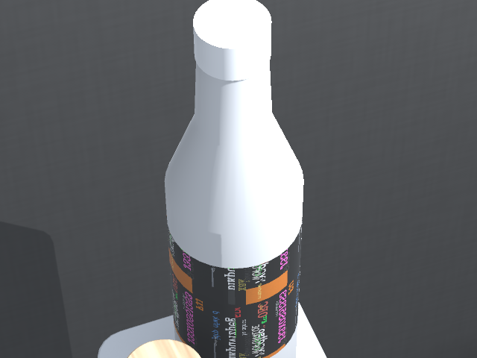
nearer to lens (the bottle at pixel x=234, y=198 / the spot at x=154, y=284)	The bottle at pixel x=234, y=198
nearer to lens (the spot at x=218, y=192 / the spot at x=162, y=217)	The spot at x=218, y=192
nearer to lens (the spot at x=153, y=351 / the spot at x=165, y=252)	The spot at x=153, y=351
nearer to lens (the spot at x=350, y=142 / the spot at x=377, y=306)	The spot at x=350, y=142
